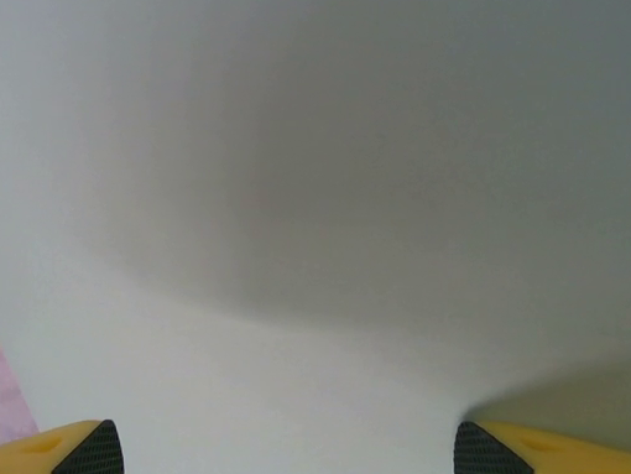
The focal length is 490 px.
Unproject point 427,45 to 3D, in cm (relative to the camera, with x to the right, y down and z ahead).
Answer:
(1.5, -2.6, 6.7)

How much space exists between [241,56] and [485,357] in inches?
2.51

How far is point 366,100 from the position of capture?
0.07 m

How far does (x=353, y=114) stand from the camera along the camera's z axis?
0.247ft

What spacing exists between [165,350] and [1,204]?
0.198 ft

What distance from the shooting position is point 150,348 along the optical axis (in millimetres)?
119

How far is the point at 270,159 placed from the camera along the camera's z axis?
8.4 centimetres

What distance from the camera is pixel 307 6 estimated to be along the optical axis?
0.07 metres

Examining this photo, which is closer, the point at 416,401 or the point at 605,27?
the point at 605,27

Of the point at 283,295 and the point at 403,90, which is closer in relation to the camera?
the point at 403,90

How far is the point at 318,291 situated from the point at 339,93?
36 mm

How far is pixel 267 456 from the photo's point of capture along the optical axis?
0.381ft

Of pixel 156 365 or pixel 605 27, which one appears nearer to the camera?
pixel 605 27

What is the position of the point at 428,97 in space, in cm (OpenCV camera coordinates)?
(1.6, -1.9, 7.0)

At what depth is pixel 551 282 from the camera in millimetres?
73

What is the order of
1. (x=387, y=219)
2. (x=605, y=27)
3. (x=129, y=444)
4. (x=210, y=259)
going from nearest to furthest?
(x=605, y=27)
(x=387, y=219)
(x=210, y=259)
(x=129, y=444)

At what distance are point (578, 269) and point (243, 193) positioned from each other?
0.06m

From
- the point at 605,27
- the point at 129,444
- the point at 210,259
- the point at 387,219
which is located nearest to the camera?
the point at 605,27

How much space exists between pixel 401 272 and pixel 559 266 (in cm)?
2.3

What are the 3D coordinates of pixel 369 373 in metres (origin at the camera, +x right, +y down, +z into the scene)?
(0.010, 0.026, 0.093)

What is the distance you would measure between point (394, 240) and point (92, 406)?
115 mm

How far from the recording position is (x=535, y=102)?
0.212ft

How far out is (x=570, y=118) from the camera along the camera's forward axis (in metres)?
0.06
